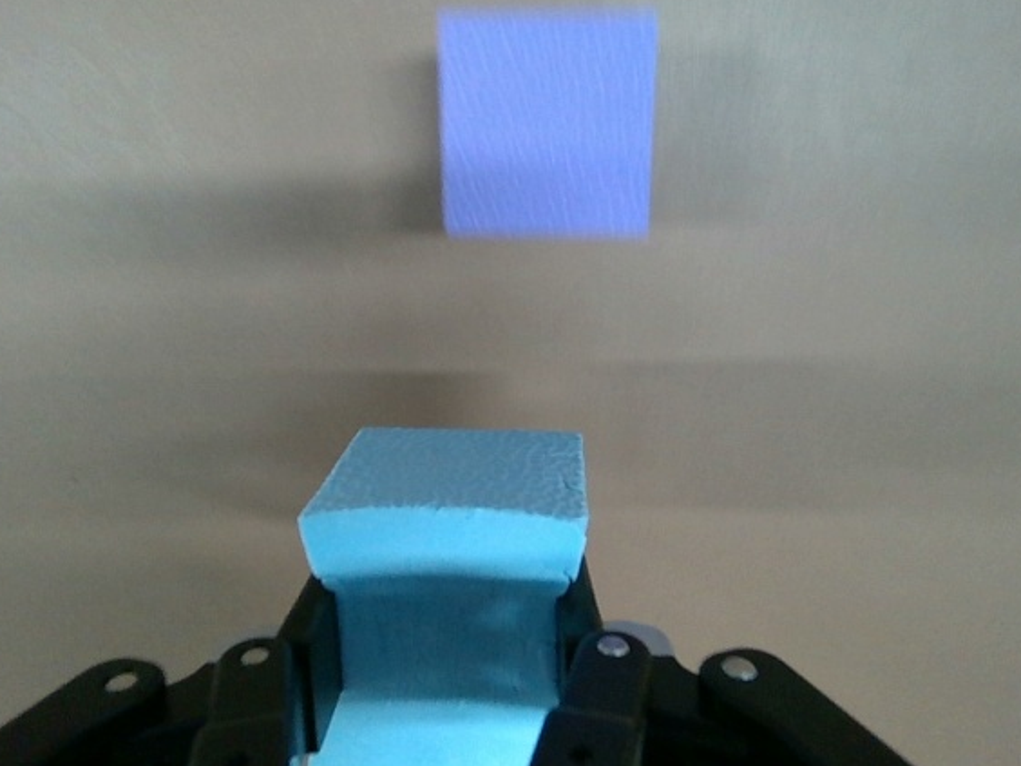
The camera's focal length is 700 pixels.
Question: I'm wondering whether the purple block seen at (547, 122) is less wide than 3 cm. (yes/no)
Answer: No

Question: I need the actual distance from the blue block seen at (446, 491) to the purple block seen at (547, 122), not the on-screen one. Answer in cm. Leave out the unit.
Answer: 10.5

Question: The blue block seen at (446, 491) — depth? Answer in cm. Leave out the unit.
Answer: 14.0

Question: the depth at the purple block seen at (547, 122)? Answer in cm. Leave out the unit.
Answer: 19.0

